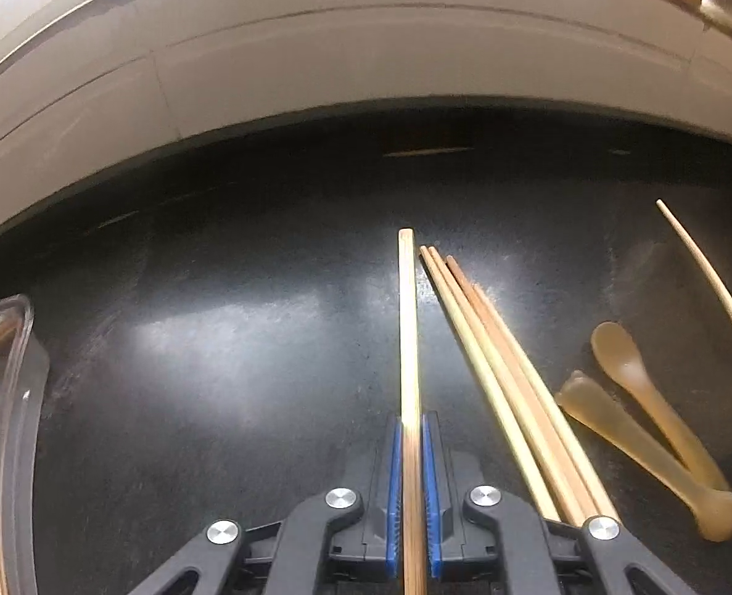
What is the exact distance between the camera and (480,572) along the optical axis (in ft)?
0.198

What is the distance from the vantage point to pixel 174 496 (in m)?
0.163

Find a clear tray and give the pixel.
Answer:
(17,349)

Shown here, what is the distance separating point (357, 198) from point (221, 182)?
10.6 cm

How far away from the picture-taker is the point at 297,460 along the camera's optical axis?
0.578 feet

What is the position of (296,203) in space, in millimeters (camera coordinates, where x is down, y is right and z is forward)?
(-70, -52, 275)

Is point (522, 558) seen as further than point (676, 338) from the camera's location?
No

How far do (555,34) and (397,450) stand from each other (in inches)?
11.67

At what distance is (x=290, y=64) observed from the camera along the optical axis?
0.212 m

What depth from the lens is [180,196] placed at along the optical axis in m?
0.267

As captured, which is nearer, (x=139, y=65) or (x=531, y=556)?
(x=531, y=556)

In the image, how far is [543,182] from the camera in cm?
26.9

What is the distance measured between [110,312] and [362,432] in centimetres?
19.6

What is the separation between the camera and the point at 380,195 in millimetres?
274

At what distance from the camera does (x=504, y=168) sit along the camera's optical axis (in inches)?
10.92

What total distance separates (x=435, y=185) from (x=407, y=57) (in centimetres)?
9.9

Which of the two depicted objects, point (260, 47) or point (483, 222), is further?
point (483, 222)

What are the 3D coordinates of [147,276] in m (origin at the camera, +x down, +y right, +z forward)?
(-0.018, -0.159, 0.243)
